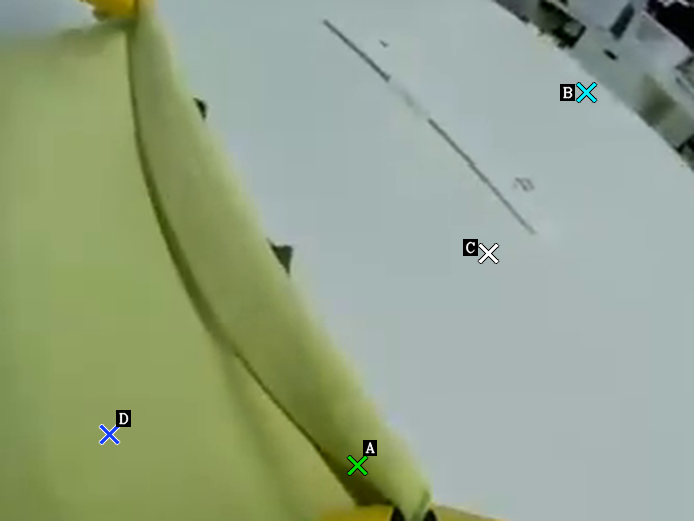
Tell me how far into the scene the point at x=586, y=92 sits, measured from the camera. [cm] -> 57.8 cm
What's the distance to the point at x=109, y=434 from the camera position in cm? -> 10.6 cm
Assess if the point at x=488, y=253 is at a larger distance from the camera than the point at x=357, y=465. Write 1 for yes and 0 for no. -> 1
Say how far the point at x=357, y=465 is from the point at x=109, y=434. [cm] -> 7.3 cm
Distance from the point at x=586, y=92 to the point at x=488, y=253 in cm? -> 52.4 cm
